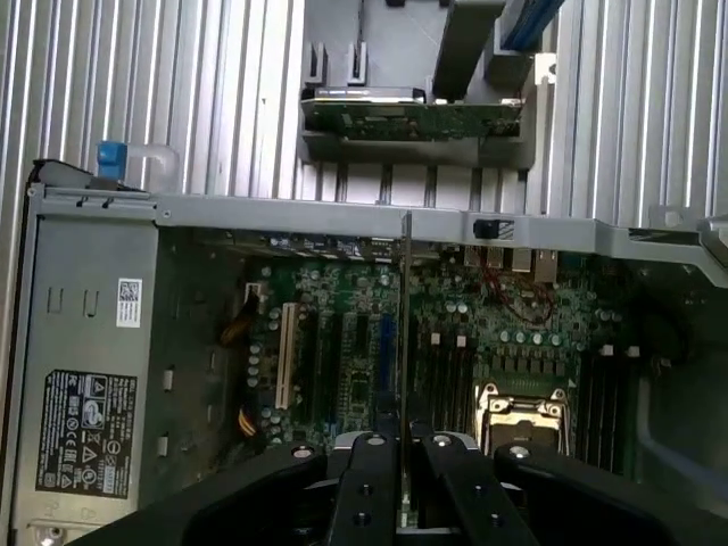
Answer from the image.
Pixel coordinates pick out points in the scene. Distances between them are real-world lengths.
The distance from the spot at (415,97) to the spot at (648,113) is 22.4 cm.
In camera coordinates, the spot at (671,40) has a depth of 38.9 cm.
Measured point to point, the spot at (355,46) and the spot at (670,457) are 40.4 cm apart.
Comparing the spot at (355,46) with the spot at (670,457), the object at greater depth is the spot at (355,46).
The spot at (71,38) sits 41.1 cm from the camera.
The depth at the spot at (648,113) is 38.7 cm.
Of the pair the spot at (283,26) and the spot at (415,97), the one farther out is the spot at (283,26).
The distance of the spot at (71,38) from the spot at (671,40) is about 54.2 cm.
